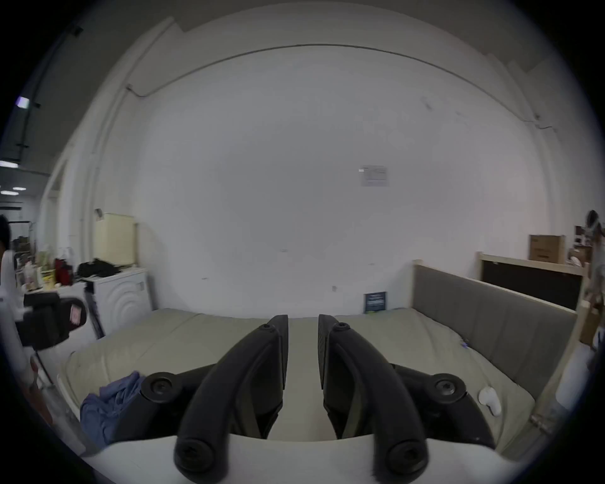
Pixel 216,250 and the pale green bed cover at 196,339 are 659 mm apart.
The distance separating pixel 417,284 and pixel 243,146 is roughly 1621 mm.
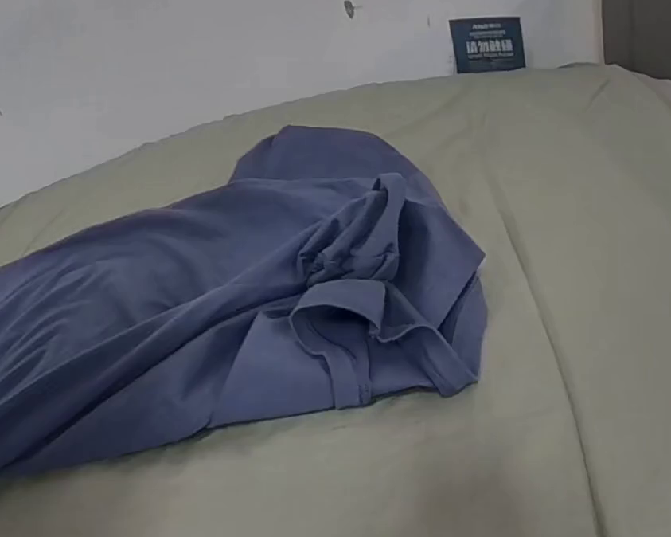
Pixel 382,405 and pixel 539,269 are 158 mm apart.
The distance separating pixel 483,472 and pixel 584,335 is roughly 114 mm.
